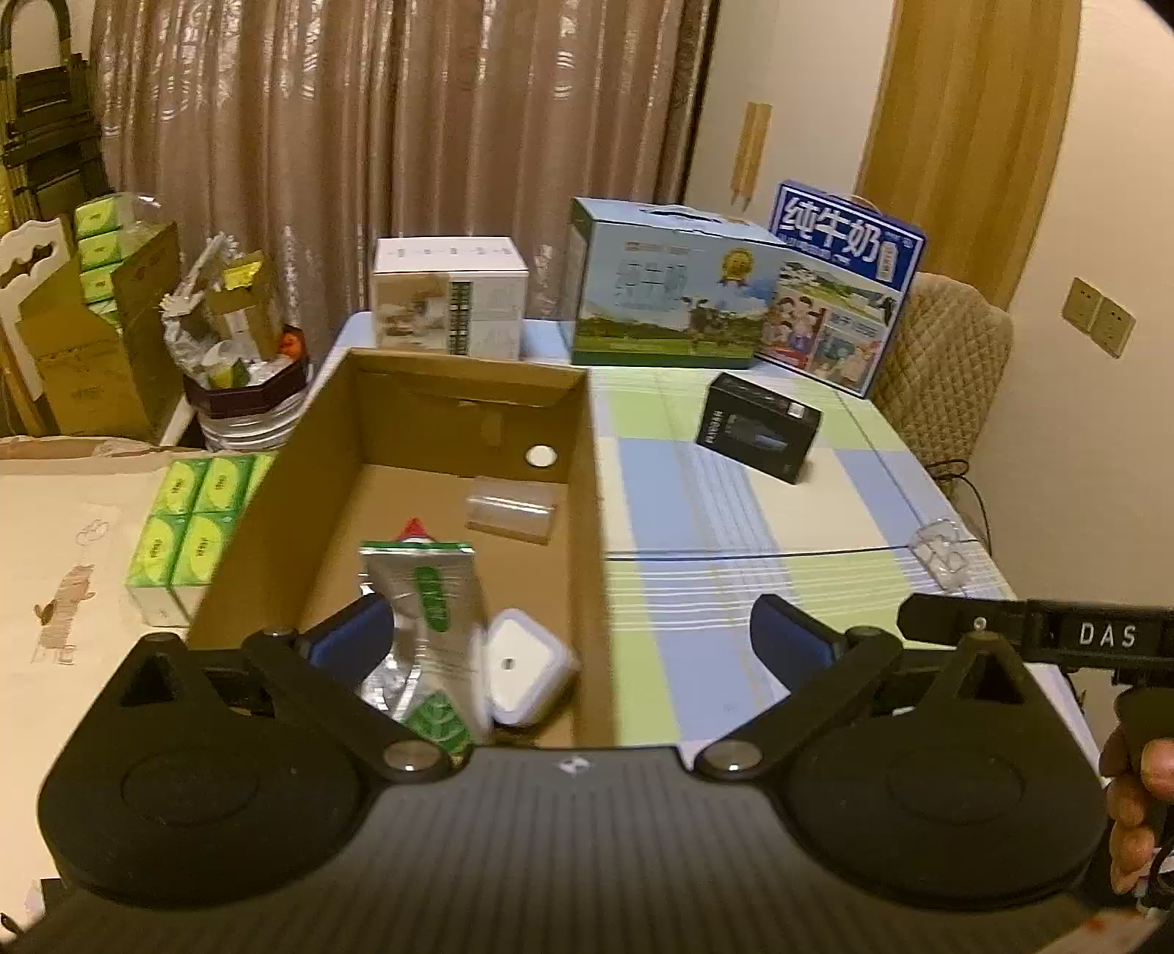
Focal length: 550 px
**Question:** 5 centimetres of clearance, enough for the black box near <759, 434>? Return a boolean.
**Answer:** False

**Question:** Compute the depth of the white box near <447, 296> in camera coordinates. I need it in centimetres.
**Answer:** 59.8 centimetres.

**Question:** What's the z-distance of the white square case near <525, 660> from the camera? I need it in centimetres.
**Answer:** 32.0 centimetres.

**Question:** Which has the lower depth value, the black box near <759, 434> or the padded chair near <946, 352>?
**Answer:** The black box.

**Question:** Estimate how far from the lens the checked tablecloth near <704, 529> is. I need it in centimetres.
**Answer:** 50.7 centimetres.

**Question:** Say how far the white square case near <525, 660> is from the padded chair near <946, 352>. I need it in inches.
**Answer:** 37.6 inches.

